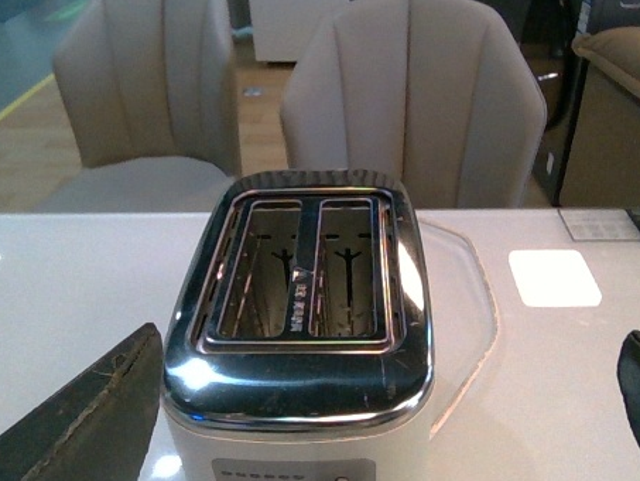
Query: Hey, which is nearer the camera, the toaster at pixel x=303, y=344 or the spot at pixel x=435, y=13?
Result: the toaster at pixel x=303, y=344
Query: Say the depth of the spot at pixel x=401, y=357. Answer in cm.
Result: 29.6 cm
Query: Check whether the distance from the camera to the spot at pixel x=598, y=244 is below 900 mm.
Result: yes
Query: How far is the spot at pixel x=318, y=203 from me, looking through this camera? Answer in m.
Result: 0.425 m
